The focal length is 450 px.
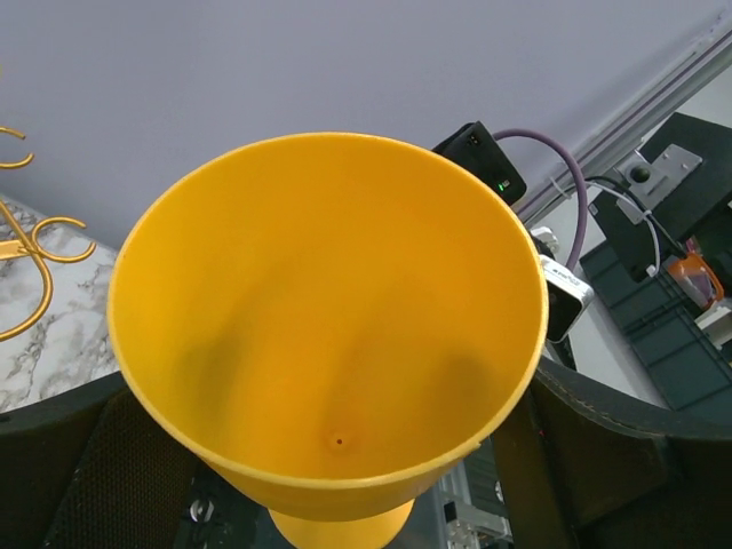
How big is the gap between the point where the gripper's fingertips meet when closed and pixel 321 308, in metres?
0.013

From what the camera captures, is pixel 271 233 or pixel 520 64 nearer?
pixel 271 233

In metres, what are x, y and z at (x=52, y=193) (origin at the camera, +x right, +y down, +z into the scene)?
(-0.491, -0.134, 0.684)

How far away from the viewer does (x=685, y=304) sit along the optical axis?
2033 millimetres

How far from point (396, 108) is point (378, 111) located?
0.085 ft

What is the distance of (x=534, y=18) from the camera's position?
554mm

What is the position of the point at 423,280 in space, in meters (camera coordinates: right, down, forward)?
(0.016, 0.000, 0.135)

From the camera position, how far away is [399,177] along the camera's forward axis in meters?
0.117

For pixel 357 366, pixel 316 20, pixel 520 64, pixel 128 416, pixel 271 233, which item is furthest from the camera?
pixel 520 64

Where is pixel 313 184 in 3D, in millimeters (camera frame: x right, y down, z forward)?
(-15, -26, 121)

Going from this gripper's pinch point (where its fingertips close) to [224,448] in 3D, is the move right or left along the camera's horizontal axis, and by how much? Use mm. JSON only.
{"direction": "left", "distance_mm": 32}

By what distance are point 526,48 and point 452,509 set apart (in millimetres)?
799

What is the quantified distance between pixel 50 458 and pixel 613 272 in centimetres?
260.6

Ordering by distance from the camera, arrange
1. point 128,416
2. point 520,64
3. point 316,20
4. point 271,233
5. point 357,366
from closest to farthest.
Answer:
point 128,416 → point 271,233 → point 357,366 → point 316,20 → point 520,64

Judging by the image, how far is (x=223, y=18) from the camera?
54.3cm

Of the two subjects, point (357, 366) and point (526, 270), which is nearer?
point (526, 270)

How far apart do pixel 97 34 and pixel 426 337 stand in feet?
2.072

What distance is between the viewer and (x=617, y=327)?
2188mm

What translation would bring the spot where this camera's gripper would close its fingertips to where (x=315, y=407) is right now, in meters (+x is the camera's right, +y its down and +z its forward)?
(-0.013, 0.029, 0.018)

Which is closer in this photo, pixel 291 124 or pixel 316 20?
pixel 316 20

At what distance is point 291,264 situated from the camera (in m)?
0.138

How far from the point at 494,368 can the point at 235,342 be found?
76 mm

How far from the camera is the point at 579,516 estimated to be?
0.249ft

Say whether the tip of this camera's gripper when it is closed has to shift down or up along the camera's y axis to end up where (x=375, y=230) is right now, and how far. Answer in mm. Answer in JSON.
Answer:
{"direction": "up", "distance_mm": 33}

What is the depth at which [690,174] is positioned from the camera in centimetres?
60.3

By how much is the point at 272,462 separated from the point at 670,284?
2.454 meters

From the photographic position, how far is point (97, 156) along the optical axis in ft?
2.141
